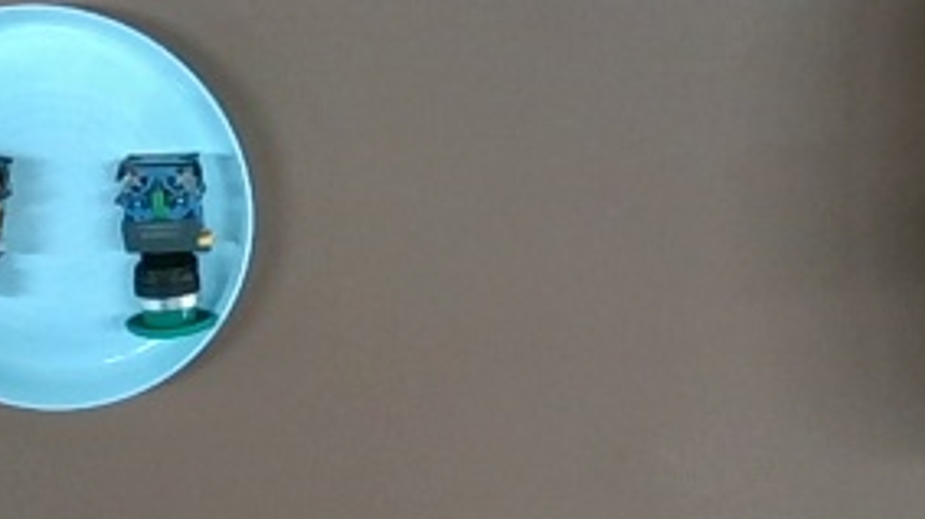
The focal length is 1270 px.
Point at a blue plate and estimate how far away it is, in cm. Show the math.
Pixel: (53, 86)
Opposite edges: (45, 8), (45, 409)
Apparent span = 409 - 8 = 401 px
Real span ≈ 18.2 cm
Distance from the camera = focal length · real span / apparent span = 1270 · 18.2 / 401 = 57.6 cm
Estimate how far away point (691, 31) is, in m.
0.551
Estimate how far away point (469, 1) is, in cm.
55.1
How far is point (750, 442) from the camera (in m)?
0.591
